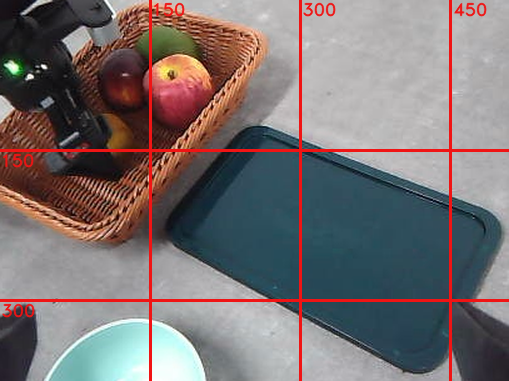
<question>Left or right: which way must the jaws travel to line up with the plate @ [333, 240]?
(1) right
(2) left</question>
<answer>1</answer>
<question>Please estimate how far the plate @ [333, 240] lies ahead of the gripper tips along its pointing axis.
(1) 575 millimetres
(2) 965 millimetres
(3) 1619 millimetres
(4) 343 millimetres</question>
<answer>4</answer>
